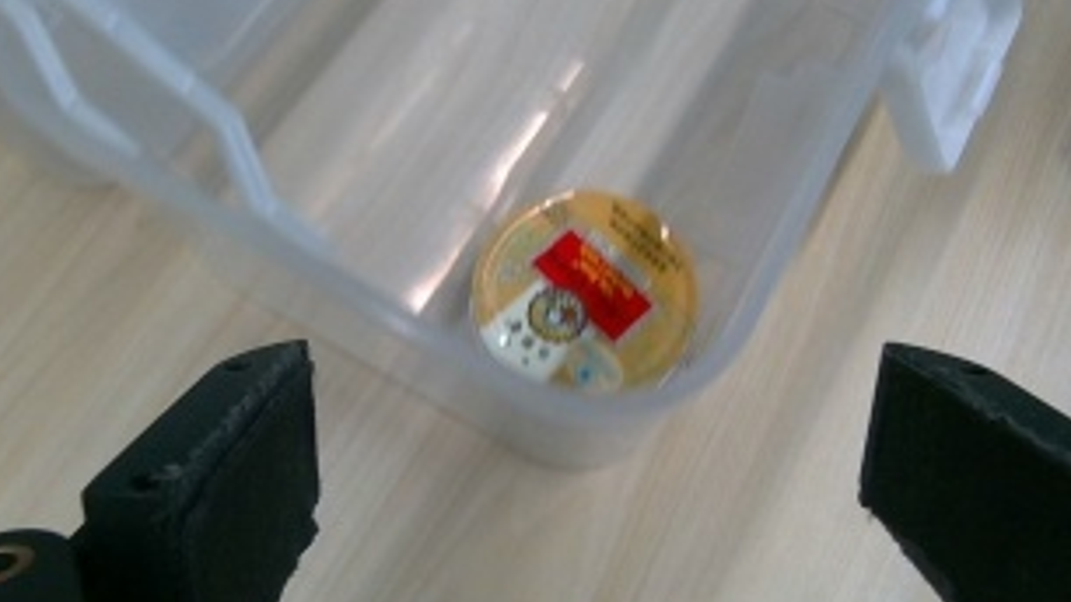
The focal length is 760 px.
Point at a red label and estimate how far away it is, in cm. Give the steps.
Pixel: (586, 292)
Edge pixels: (552, 246), (636, 325)
Size in the image = √((636 − 552)² + (325 − 246)²) = 115 px
Real size ≈ 3.7 cm
Distance from the camera = focal length × real size / size in the image = 760 × 3.7 / 115 = 24.5 cm
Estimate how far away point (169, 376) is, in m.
0.255
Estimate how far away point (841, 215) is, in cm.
27.3
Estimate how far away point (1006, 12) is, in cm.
22.8
